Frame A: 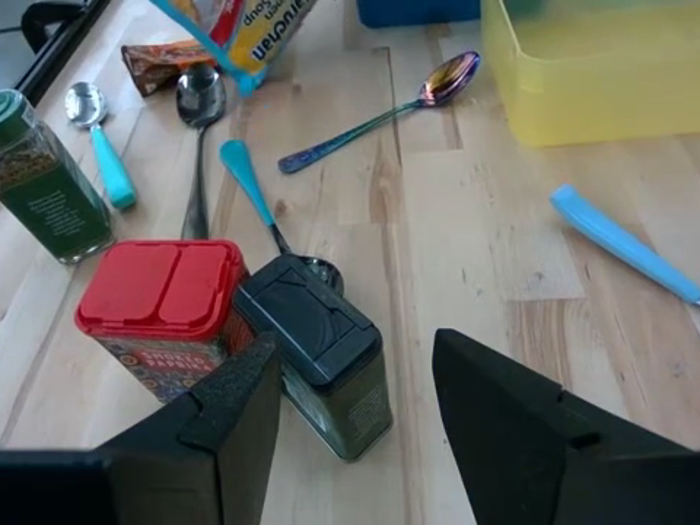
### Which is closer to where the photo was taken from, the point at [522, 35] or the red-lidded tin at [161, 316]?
red-lidded tin at [161, 316]

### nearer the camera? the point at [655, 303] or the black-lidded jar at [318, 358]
black-lidded jar at [318, 358]

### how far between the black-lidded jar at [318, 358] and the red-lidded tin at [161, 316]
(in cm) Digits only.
6.6

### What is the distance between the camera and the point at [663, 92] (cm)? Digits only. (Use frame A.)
29.0

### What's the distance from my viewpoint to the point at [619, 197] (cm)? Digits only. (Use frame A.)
29.3

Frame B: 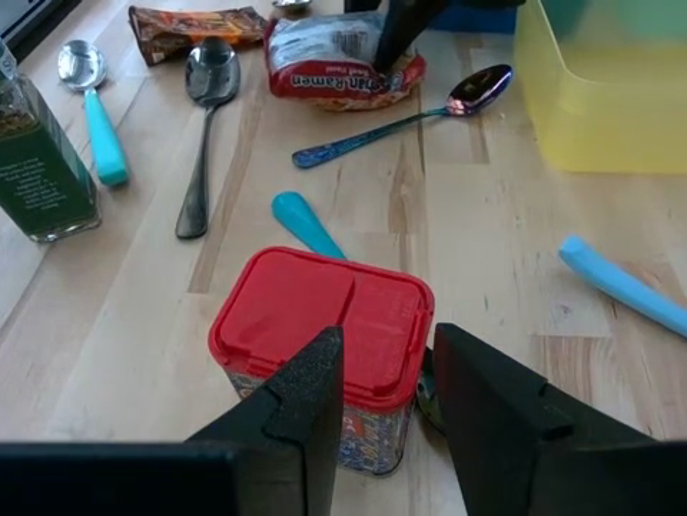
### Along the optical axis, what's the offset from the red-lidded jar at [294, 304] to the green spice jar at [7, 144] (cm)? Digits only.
8.4

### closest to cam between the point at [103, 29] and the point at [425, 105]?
point at [425, 105]

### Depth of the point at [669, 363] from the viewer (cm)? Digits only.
21.3

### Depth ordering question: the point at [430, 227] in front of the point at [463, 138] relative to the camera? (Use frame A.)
Yes

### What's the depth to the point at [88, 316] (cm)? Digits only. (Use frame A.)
18.0

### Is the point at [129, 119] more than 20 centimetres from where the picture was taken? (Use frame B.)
Yes

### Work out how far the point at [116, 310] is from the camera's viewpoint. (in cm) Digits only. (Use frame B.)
24.7

